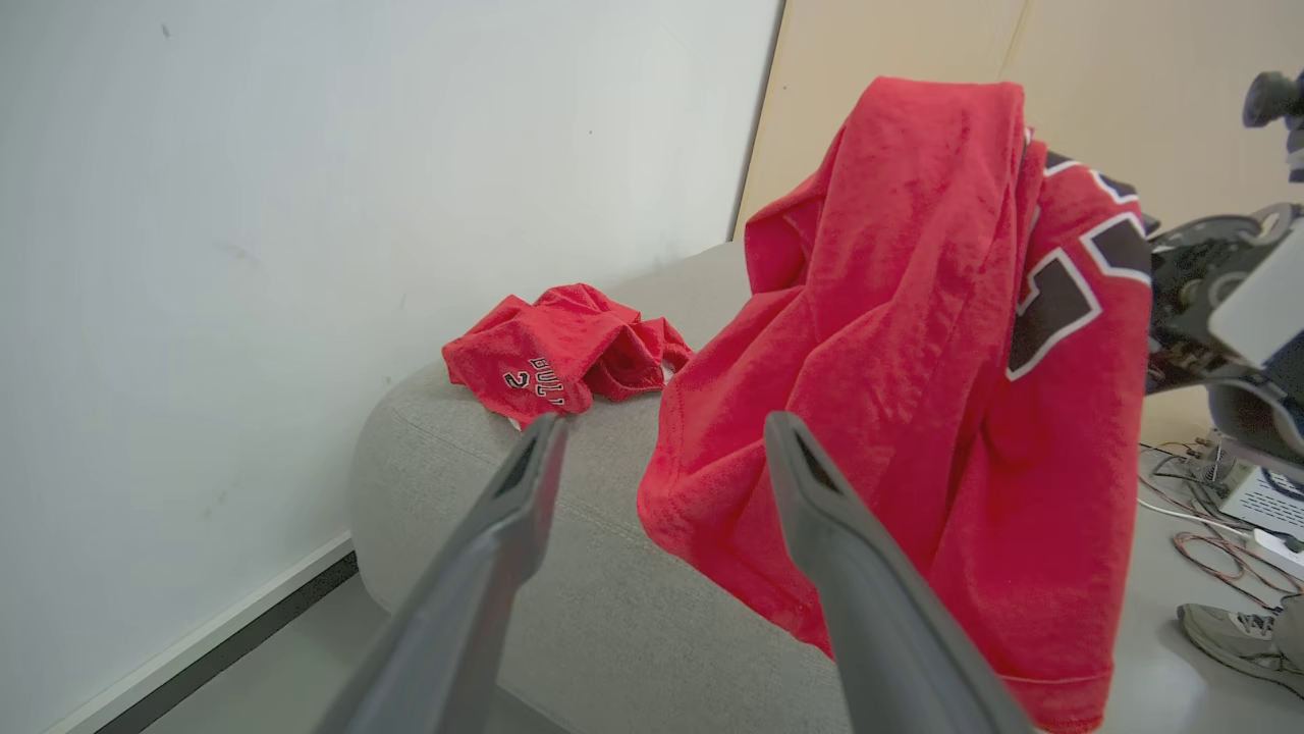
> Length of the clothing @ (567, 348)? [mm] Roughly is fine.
207
